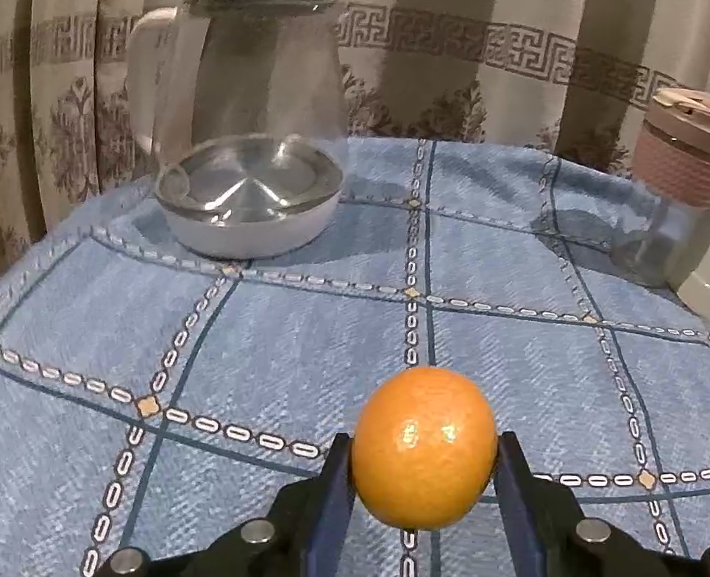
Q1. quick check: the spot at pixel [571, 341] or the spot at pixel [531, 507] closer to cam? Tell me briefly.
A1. The spot at pixel [531, 507], by the look of it.

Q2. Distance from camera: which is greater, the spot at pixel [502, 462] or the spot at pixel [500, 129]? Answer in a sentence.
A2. The more distant is the spot at pixel [500, 129].

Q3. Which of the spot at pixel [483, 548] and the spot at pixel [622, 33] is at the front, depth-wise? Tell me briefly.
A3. the spot at pixel [483, 548]

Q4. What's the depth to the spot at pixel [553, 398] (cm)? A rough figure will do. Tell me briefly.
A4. Depth: 22 cm.

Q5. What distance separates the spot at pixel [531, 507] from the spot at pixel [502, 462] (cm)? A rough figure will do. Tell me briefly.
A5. Just about 2 cm.

